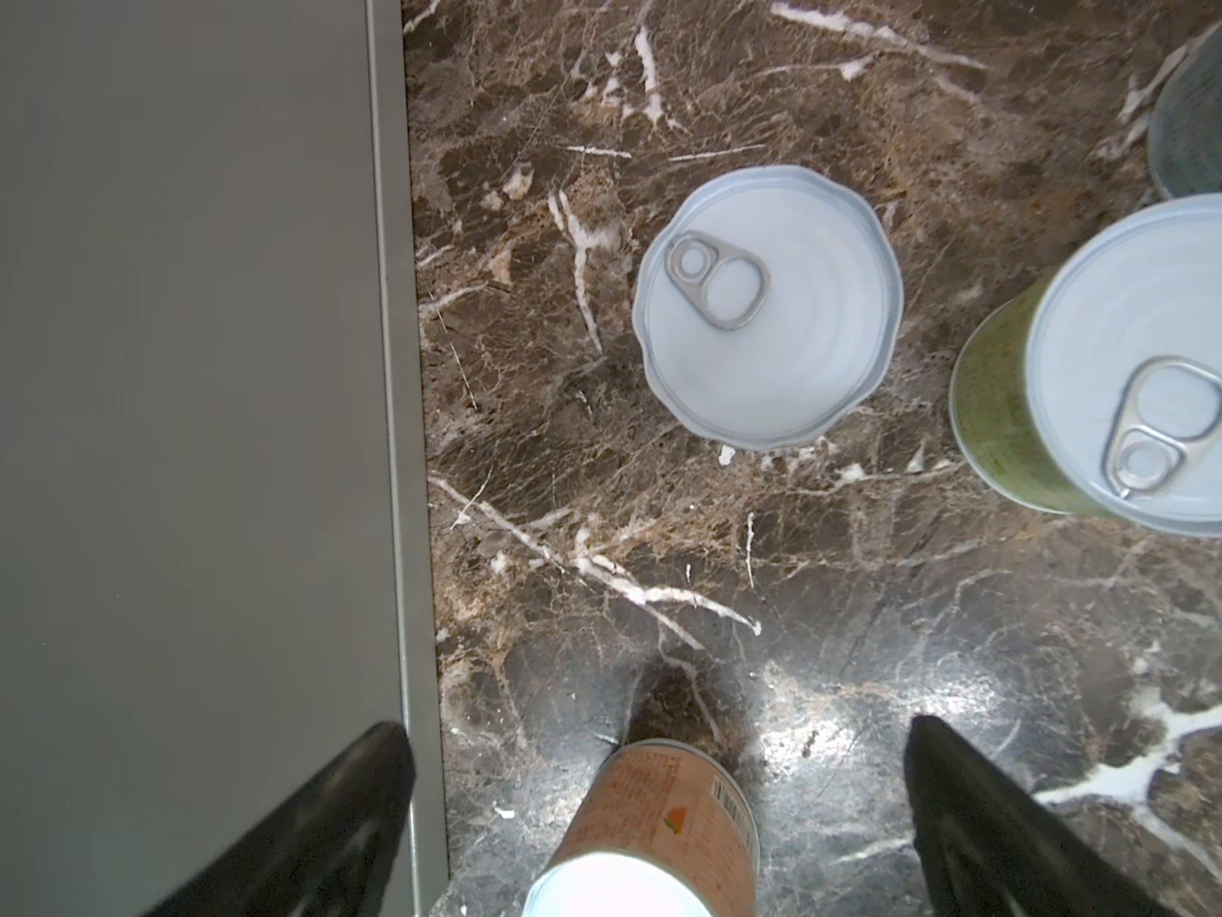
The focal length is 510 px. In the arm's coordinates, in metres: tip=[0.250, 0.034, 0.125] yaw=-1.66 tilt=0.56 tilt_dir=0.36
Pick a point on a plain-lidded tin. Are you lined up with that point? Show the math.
Plain-lidded tin: at (1194, 358)
Going straight down, the gripper lands at: (729, 596)
Error right in the image ≈ 0.119 m
Error up in the image ≈ 0.073 m
Image right, in the arm's axes = (cos(yaw), sin(yaw)) = (cos(-1.66), sin(-1.66)) = (-0.089, -0.996)
Image up, in the arm's axes = (-sin(yaw), cos(yaw)) = (0.996, -0.089)
Move = error right × image right + error up × image up = 0.119 × (-0.089, -0.996) + 0.073 × (0.996, -0.089) = (0.062, -0.125) m
Goal = tip + move = (0.250, 0.034) + (0.062, -0.125) = (0.312, -0.091) m
Length of the move = √(0.062² + (-0.125)²) = 0.140 m
Lined up (within 0.02 m)? 0.140 ≥ 0.02, so no
